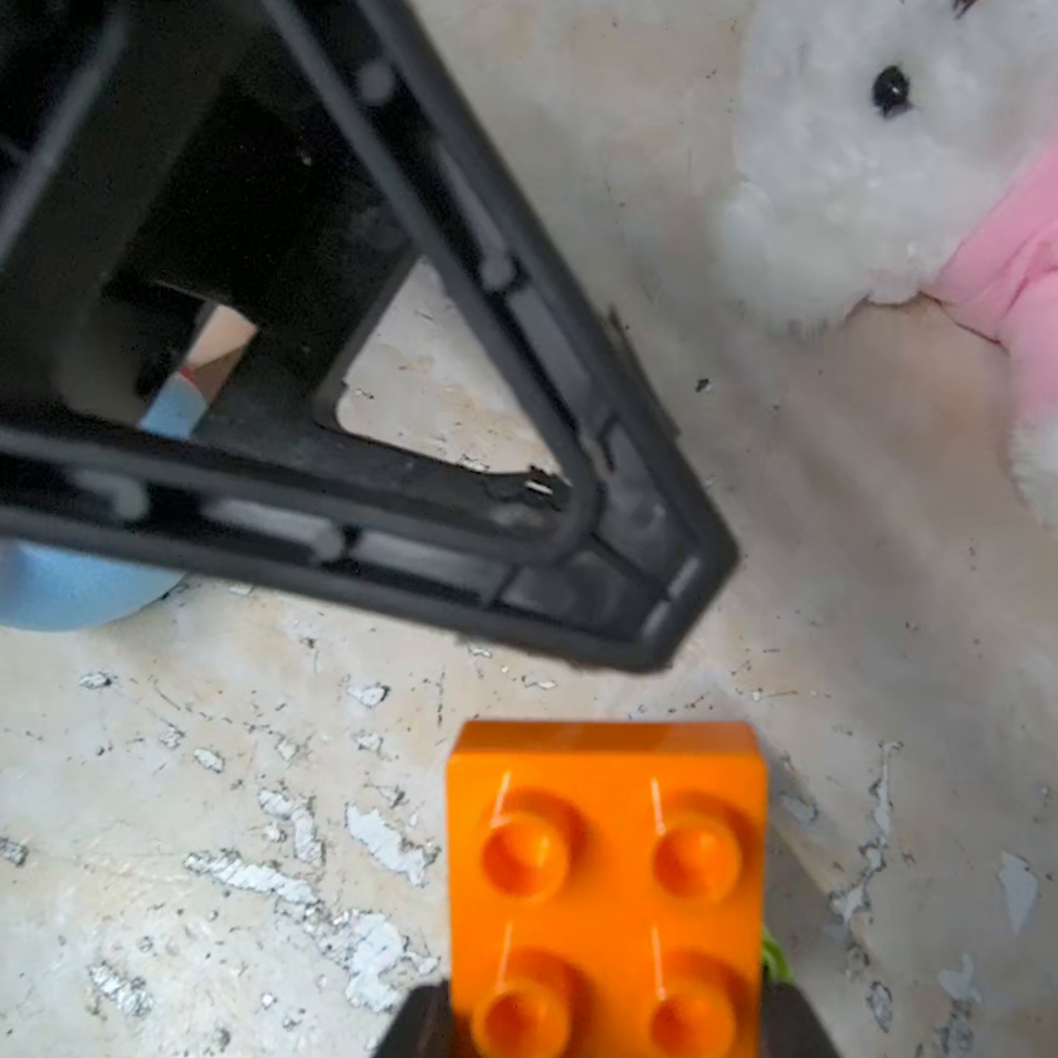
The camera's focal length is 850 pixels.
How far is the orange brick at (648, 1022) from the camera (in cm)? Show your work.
Physical span ~ 2.8 cm
Opposite edges: (457, 1022), (756, 1022)
Span in pixels = 756 - 457 = 299 px
Depth = focal length * physical span / span in pixels = 850 * 2.8 / 299 = 8.0 cm
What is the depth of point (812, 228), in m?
0.287
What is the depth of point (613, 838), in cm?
7.9
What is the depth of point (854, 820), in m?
0.247
